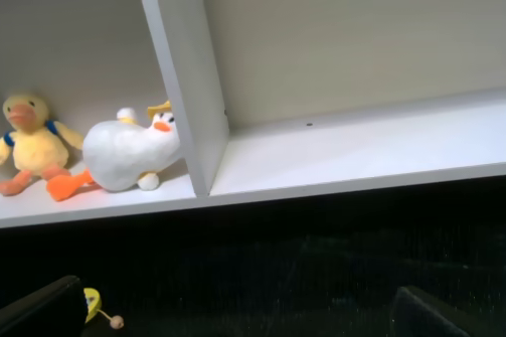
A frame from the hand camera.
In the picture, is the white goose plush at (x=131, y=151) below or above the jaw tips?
above

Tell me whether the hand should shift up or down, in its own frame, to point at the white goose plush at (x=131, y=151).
down

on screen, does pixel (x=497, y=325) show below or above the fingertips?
below

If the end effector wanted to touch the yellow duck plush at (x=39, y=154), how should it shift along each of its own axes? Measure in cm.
left by 26.9 centimetres, down by 9.3 centimetres, forward by 31.3 centimetres

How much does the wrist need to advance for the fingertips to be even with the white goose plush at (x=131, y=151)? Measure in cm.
around 23.7 centimetres

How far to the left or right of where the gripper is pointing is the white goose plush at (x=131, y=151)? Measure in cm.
left by 11.9 centimetres

